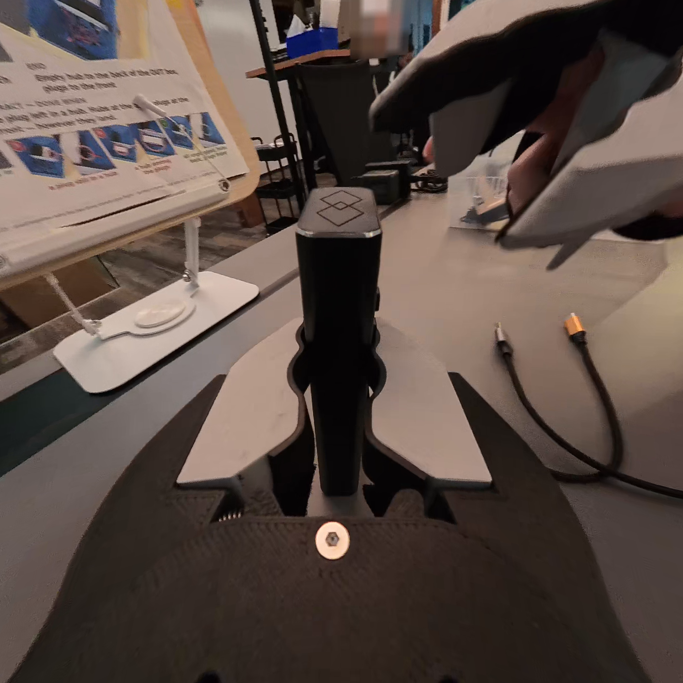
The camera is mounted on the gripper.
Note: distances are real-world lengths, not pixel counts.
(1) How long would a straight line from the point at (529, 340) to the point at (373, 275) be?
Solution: 243 mm
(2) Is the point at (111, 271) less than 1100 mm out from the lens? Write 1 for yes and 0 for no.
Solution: 0
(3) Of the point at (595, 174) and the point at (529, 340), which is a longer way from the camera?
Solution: The point at (529, 340)
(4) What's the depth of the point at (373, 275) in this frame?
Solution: 86 mm
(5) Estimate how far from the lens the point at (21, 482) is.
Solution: 221 mm
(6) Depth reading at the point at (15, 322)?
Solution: 1946 mm
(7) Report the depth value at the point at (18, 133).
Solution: 209 mm
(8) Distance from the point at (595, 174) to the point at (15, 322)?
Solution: 2952 mm
